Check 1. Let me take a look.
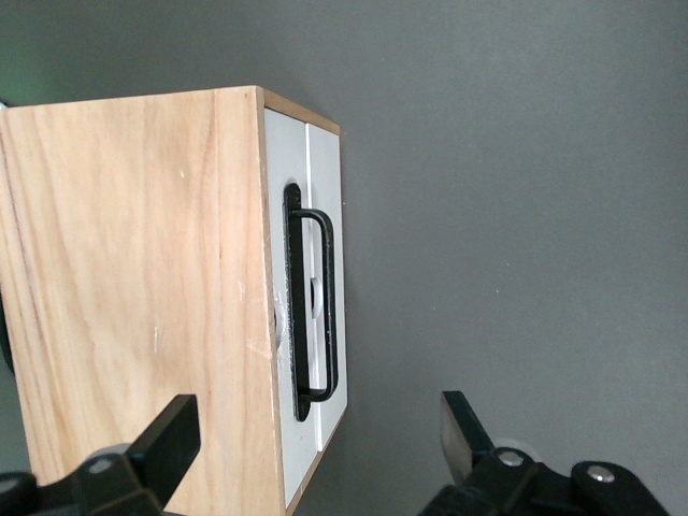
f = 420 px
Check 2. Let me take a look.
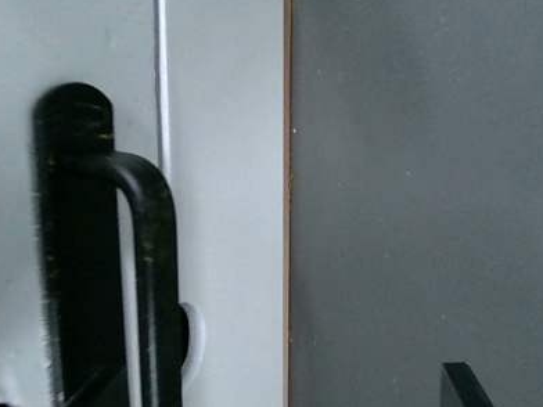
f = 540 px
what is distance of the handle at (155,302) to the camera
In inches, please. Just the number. 6
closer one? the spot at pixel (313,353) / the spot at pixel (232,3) spot at pixel (232,3)
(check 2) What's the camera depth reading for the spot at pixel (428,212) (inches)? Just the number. 11
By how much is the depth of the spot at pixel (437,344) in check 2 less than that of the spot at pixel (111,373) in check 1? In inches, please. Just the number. 2
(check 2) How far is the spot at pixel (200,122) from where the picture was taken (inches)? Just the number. 9
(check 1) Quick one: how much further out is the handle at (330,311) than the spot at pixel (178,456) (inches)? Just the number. 10
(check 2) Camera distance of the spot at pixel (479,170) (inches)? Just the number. 10
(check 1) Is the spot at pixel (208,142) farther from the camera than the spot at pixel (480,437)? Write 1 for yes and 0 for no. 1
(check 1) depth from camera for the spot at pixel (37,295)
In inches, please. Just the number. 14
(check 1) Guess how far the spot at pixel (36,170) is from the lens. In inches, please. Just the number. 13
